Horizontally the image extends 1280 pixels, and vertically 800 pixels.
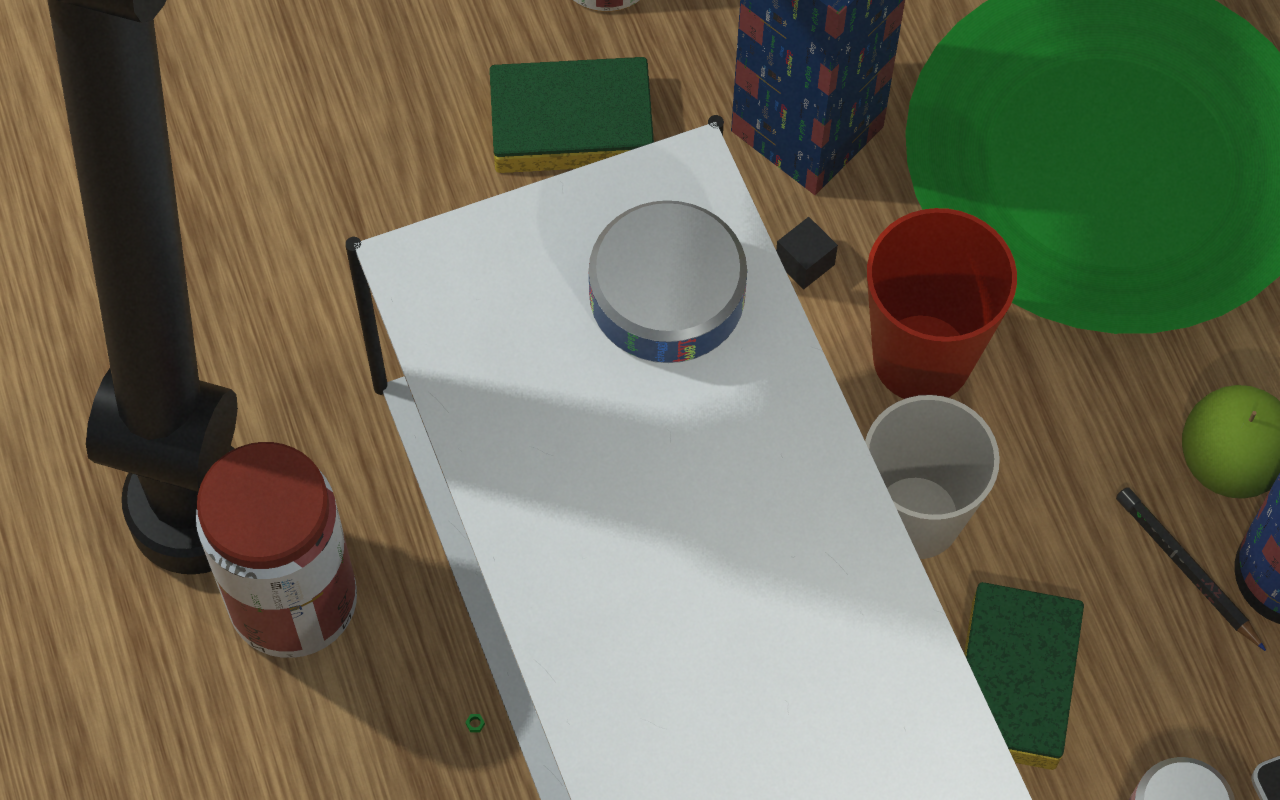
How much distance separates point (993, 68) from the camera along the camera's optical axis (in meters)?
1.739

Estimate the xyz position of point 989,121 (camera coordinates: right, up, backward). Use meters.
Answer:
(0.224, 0.179, -1.728)

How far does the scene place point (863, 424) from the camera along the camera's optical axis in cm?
164.4

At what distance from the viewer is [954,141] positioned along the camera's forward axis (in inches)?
67.51

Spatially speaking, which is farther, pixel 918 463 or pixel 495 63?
pixel 495 63

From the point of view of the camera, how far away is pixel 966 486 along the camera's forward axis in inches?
62.66

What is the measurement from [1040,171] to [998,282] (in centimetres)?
15.4

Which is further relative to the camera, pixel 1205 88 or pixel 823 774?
pixel 1205 88

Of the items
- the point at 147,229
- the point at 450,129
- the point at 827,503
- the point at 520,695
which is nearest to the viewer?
the point at 147,229

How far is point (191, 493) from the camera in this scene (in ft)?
5.030

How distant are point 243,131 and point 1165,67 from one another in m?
0.597

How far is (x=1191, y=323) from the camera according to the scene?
1649 mm

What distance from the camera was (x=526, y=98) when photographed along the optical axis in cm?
170.8

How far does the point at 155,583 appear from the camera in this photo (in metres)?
1.597

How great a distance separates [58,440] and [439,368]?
0.310 m

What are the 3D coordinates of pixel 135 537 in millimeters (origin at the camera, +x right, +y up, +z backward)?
(-296, -81, -1579)

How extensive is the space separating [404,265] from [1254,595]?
21.09 inches
